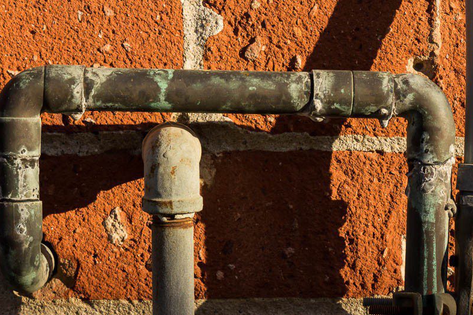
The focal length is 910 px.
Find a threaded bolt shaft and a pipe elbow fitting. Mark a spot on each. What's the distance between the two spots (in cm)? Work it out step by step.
Threaded bolt shaft: pixel (383, 307), depth ≈ 37.8 cm
Pipe elbow fitting: pixel (171, 171), depth ≈ 37.2 cm
Gap in the image plane ≈ 10.4 cm
Depth gap = 37.8 − 37.2 = 0.6 cm
Distance = √(gap in the image plane² + depth gap²) = √(10.4² + 0.6²) = 10.4 cm
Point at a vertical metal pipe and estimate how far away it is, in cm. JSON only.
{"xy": [173, 293], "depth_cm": 37.9}
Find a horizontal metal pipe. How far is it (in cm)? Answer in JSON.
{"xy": [194, 98], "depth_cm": 37.3}
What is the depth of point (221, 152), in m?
0.42
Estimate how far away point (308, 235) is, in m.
0.42
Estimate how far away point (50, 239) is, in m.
0.42
